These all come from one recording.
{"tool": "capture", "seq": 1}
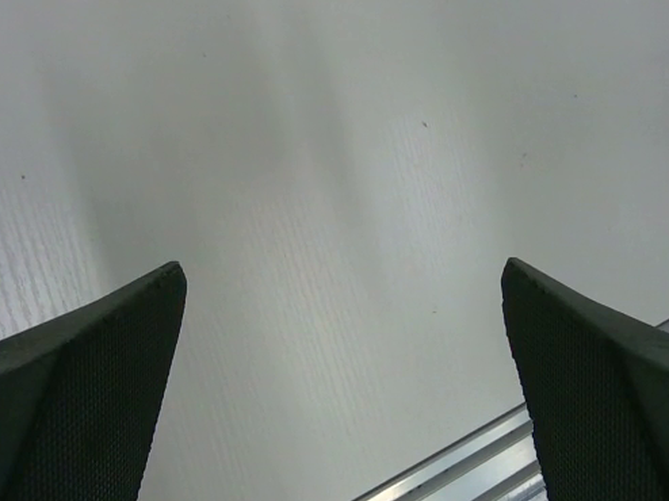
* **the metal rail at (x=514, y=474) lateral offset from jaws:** right: 119 mm
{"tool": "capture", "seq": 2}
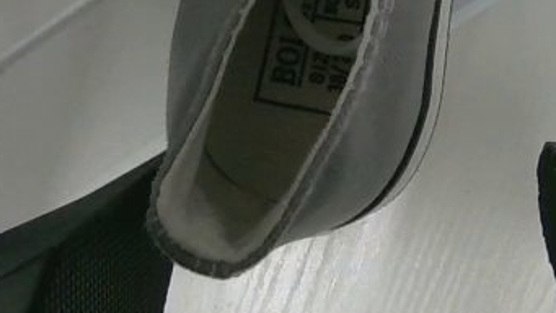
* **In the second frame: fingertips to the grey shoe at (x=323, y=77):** 24 mm
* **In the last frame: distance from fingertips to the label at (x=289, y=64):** 31 mm
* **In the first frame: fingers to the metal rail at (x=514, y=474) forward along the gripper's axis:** 8 mm
